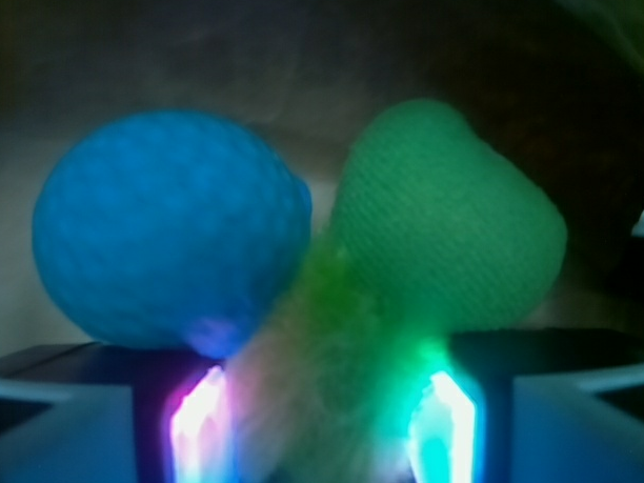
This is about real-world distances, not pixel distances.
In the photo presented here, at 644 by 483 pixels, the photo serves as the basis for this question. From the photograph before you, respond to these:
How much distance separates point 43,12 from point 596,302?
13.3 cm

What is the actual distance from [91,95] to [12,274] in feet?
0.13

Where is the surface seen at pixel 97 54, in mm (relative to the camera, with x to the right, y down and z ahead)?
(-42, -35, 60)

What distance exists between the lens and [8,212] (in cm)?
6.4

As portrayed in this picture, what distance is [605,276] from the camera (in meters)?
0.08

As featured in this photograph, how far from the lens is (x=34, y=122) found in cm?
6.4

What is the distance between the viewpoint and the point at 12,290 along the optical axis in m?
0.06

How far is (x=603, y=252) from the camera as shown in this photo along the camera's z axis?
81 mm

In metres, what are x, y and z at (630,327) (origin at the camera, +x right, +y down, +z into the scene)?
(0.076, 0.021, 0.081)

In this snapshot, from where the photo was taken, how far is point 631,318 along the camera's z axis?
8.1cm

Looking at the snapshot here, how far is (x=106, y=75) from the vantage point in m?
0.06

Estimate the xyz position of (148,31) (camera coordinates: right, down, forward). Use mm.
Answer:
(-31, -38, 59)

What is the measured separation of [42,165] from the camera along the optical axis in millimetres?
66

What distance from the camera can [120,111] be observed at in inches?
2.62
